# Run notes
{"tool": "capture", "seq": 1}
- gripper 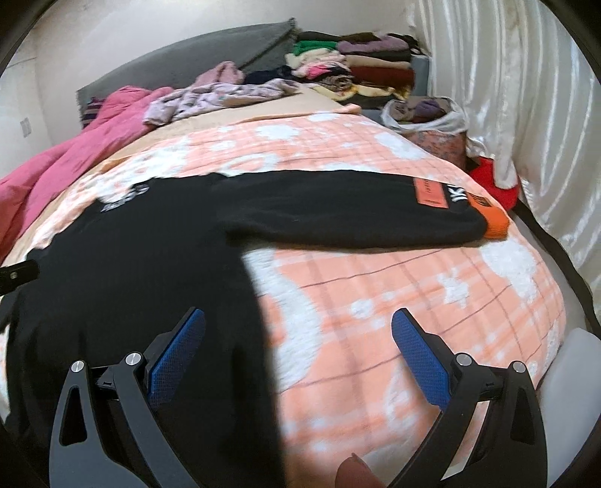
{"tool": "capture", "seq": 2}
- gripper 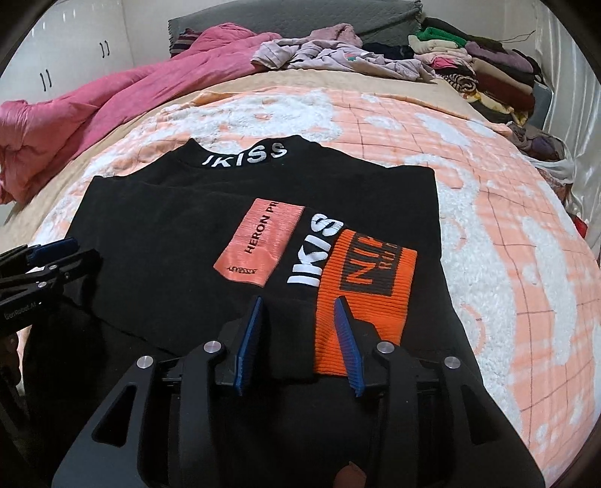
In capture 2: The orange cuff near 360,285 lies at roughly 12.0 centimetres from the camera.
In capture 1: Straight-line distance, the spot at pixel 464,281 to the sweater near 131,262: 33.1 centimetres.
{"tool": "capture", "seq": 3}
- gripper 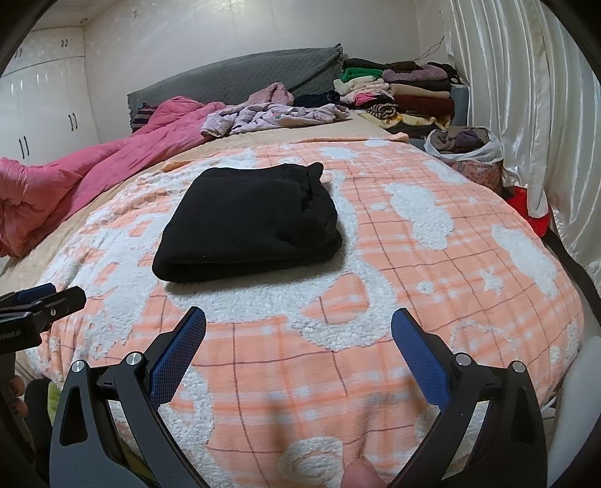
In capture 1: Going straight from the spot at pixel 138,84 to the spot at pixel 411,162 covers 220.9 centimetres.
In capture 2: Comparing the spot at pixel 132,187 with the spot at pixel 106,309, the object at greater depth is the spot at pixel 132,187.
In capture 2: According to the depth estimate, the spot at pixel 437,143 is 27.5 centimetres from the camera.
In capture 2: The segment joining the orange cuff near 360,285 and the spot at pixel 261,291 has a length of 5.5 centimetres.
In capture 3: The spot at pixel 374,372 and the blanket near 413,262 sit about 12.5 centimetres from each other.
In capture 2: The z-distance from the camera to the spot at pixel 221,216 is 17.1 centimetres.
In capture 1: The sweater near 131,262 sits 19.6 centimetres from the camera.
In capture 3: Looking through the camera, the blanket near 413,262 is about 22.0 centimetres away.
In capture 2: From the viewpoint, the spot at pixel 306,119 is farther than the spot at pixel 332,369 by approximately 21.2 centimetres.
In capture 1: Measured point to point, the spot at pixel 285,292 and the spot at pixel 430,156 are 38.7 centimetres apart.
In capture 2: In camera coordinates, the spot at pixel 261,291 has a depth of 12.9 centimetres.
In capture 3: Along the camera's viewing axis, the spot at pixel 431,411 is 11.3 centimetres out.
